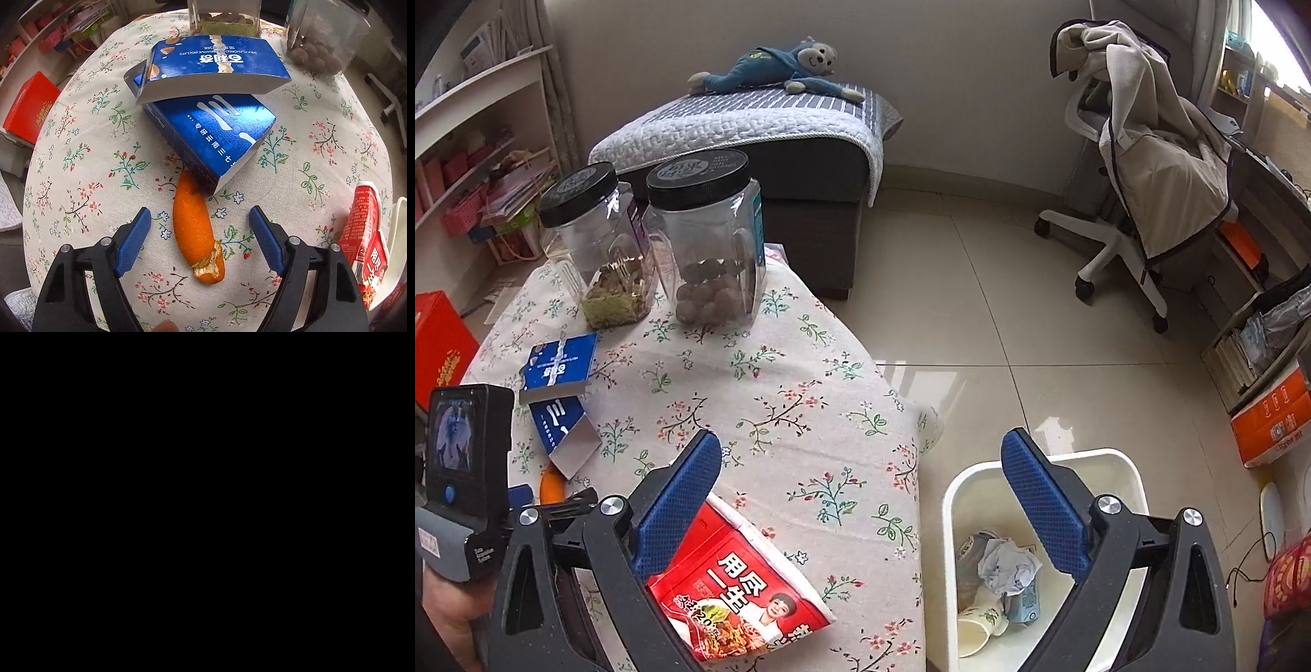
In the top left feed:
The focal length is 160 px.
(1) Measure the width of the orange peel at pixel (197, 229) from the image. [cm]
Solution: 2.6 cm
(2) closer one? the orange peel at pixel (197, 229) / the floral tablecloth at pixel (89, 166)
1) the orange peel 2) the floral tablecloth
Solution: 1
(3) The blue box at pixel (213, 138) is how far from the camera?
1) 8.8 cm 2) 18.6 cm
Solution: 1
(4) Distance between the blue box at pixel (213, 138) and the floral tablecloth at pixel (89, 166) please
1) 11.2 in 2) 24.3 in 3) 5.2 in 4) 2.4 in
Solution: 3
